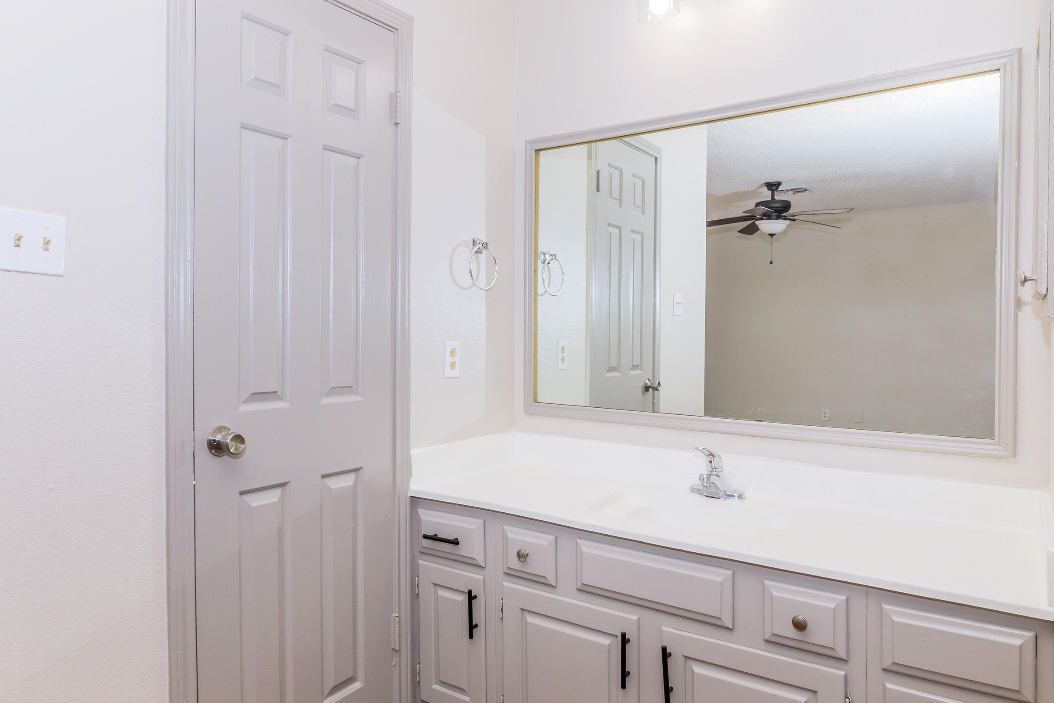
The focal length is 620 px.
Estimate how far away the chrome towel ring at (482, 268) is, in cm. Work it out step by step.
Edges: (483, 240), (483, 290)
True span ≈ 17.5 cm
Span in the image = 290 − 240 = 50 px
Depth = focal length × true span ÷ span in the image = 620 × 17.5 ÷ 50 = 217.0 cm
